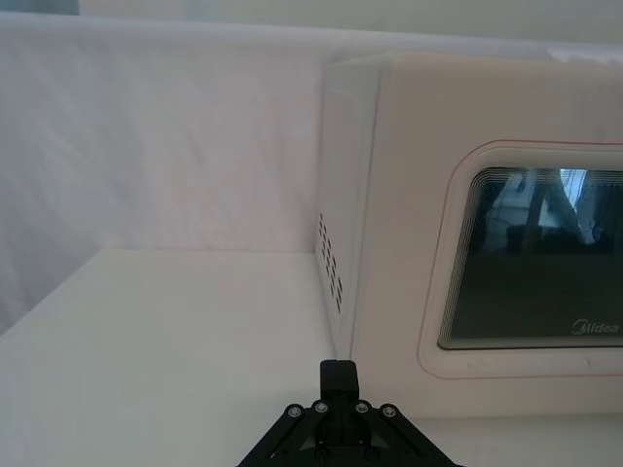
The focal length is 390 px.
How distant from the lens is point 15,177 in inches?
19.43

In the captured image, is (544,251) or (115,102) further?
(115,102)

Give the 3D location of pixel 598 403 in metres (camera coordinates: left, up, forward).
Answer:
(-0.211, -0.126, 0.284)

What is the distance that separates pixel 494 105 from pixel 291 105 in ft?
1.079

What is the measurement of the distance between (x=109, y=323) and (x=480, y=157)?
0.366 metres

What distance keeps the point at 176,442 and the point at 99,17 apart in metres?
0.459

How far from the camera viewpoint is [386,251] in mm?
222

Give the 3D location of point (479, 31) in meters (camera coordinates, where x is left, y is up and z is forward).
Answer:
(-0.225, 0.278, 0.525)

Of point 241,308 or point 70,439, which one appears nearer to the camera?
point 70,439

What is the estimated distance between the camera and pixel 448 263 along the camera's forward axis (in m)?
0.229

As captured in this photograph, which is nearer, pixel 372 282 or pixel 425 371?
pixel 372 282

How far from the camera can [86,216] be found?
0.523 metres

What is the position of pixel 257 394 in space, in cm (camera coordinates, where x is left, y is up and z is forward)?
(4.6, -12.8, 30.6)

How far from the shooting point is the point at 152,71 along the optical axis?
45.6 centimetres

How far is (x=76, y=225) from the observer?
0.527m

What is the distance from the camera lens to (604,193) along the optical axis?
222 millimetres

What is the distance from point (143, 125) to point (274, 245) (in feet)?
0.765

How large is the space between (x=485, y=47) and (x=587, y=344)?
0.373 metres

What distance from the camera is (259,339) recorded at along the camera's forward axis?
0.371 meters

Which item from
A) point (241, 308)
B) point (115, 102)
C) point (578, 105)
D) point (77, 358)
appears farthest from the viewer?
point (115, 102)

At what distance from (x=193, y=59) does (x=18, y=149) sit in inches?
9.83

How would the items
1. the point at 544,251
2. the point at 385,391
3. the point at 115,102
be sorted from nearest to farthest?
the point at 544,251 < the point at 385,391 < the point at 115,102

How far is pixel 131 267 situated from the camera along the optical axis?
494mm
